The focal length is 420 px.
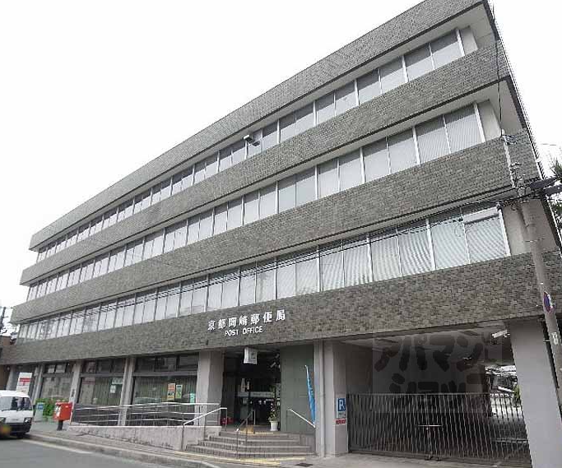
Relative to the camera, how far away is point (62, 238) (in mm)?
33039

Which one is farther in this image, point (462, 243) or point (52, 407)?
point (52, 407)

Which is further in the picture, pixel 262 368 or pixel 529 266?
pixel 262 368

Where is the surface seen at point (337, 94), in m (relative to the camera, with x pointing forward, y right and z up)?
(16.86, 2.29, 5.64)

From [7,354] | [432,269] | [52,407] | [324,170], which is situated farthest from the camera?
[7,354]

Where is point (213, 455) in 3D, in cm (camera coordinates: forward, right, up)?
(1360, -223, -730)

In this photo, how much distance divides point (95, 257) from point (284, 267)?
1738 cm

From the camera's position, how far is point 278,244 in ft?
52.1

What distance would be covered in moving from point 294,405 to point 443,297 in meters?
7.10

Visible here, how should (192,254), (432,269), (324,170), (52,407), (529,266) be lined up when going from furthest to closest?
(52,407)
(192,254)
(324,170)
(432,269)
(529,266)

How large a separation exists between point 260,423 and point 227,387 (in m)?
2.14

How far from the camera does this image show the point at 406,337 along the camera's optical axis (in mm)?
13791

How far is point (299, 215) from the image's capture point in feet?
51.2

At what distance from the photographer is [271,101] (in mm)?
18887

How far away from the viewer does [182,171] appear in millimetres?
23225

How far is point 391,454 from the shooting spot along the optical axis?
12723 mm

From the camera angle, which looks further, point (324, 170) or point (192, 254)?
point (192, 254)

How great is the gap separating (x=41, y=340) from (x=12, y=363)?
5.84 metres

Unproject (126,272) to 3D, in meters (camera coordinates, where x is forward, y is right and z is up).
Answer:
(23.71, -8.84, -2.21)

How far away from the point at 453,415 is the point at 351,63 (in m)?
12.8

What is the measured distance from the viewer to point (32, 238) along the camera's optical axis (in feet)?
120

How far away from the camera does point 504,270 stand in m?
10.3

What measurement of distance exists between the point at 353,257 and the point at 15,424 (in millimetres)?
16860
